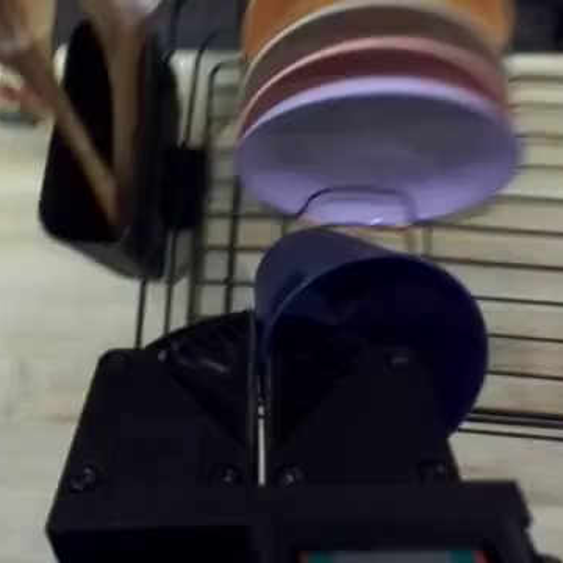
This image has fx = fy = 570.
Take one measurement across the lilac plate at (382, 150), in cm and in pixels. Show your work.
Actual span ≈ 16.6 cm
Opposite edges: (236, 151), (518, 151)
Span in the image = 518 − 236 = 282 px
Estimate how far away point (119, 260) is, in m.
0.360
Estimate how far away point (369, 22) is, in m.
0.309
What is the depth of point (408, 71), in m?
0.290
